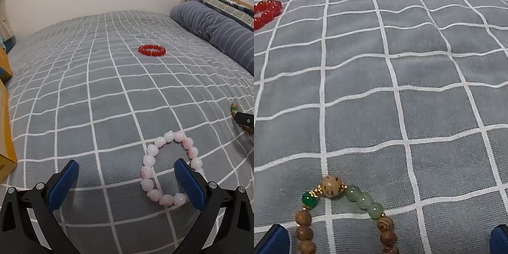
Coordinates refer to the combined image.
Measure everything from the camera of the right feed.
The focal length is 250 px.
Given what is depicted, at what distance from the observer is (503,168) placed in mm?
127

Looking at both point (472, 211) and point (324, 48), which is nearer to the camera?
point (472, 211)

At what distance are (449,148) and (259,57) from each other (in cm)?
16.6

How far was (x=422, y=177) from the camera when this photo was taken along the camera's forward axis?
127 millimetres

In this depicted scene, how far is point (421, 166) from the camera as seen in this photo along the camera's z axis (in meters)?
0.131

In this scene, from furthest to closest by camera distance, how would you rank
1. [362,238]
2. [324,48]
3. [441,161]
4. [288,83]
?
[324,48], [288,83], [441,161], [362,238]

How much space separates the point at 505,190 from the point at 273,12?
0.871ft

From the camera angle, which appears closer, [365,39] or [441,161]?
[441,161]

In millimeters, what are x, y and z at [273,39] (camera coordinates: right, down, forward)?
(-97, -82, 202)

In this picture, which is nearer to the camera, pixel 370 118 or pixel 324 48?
pixel 370 118

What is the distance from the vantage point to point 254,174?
0.128m

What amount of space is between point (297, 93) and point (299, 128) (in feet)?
0.098

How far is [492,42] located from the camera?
0.613 feet

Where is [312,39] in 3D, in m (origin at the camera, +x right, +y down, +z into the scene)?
(-0.057, -0.075, 0.196)

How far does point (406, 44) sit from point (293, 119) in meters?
0.101

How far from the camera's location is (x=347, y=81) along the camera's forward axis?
164mm

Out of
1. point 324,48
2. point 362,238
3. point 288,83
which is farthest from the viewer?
point 324,48

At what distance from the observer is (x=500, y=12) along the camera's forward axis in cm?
21.6

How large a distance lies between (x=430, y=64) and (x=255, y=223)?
15.1cm

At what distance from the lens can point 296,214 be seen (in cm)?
11.5

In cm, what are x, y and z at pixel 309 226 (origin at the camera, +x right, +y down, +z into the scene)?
(-3.6, 4.9, 11.3)

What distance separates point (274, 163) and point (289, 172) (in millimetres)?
12

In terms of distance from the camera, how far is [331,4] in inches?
9.23
